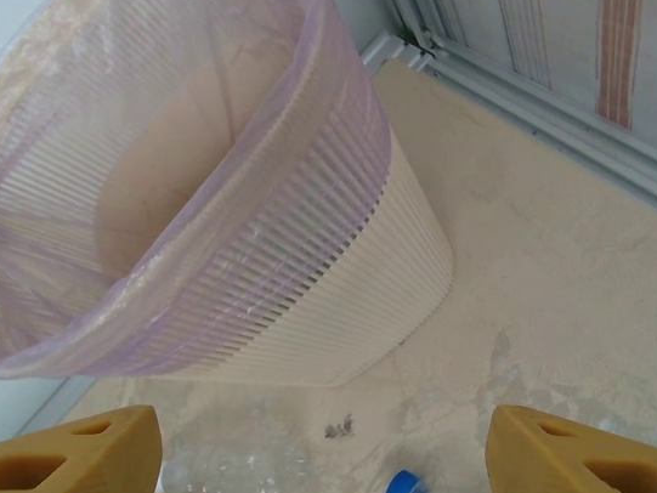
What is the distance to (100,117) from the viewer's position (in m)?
0.373

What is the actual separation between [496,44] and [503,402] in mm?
366

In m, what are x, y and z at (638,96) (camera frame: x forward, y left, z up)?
(0.409, -0.262, 0.127)

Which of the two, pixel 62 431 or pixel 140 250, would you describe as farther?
pixel 140 250

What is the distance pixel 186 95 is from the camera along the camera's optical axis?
40.0cm

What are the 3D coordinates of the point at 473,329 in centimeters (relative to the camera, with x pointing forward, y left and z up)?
(41.3, -12.5, -7.2)

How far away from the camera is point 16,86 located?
1.077ft

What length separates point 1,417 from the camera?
695mm

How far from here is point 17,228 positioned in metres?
0.306

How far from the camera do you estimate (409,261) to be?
32.4 cm

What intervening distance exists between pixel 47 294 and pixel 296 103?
0.202m

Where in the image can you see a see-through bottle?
(238, 468)

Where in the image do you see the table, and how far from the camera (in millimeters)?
(542, 283), 400 millimeters

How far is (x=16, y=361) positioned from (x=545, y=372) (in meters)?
0.355

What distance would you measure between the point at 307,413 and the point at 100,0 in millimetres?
381

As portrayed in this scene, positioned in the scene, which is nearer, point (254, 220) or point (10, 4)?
point (254, 220)

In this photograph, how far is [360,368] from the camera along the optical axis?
43.1cm

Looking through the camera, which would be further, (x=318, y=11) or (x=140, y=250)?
(x=140, y=250)

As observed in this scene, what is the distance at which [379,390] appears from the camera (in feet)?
1.418
